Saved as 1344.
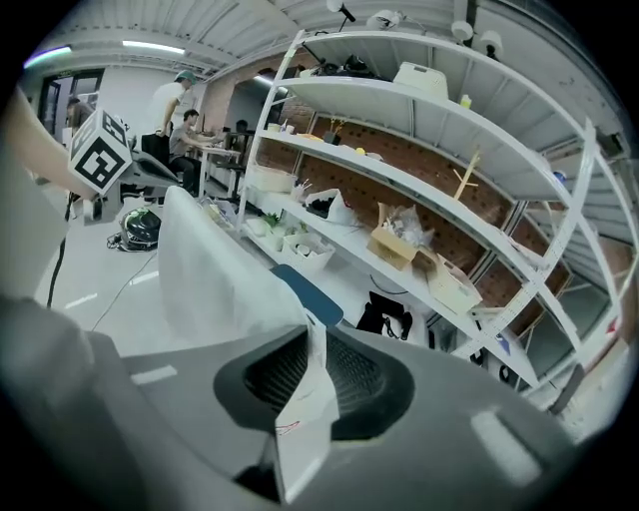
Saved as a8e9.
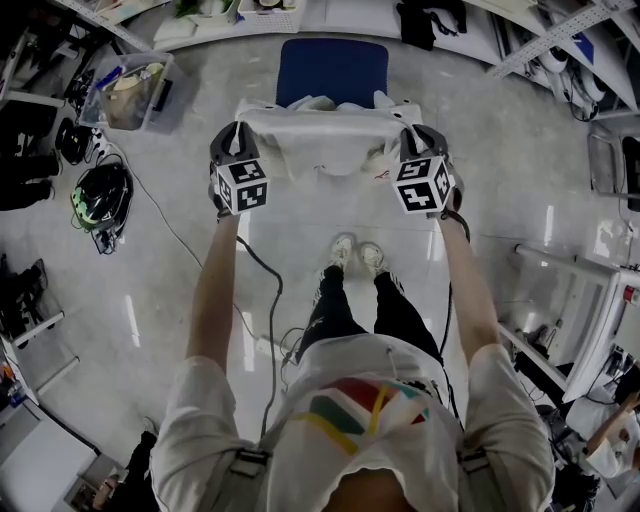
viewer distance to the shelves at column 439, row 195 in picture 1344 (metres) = 0.50
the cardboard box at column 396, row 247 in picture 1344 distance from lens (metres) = 0.62
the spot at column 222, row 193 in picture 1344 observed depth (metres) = 2.24
